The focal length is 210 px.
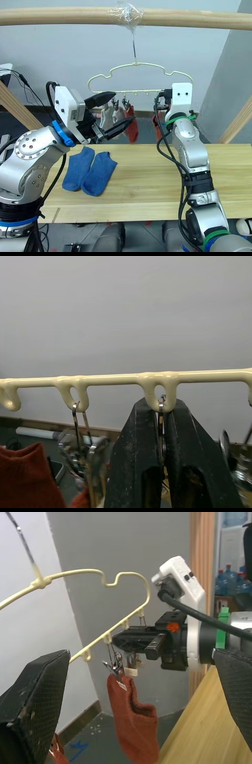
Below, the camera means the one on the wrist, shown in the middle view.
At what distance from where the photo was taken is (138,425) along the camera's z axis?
0.241 ft

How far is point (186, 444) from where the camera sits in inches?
2.54

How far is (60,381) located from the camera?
99mm

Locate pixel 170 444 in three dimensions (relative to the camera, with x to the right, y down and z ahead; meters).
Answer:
(0.015, 0.022, 0.070)

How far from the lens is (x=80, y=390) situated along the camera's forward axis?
97 millimetres

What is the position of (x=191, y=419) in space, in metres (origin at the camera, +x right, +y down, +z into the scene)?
(0.024, 0.014, 0.075)

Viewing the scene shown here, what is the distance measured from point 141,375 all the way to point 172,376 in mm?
12

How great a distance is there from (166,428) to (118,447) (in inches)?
0.82

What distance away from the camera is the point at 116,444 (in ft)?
0.226

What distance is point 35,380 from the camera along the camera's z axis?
0.349ft

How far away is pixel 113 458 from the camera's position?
0.064 metres

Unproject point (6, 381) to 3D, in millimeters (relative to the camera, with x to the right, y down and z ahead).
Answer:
(-60, 0, 106)

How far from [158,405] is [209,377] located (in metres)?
0.023

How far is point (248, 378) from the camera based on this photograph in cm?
7.8

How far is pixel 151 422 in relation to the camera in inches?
2.92
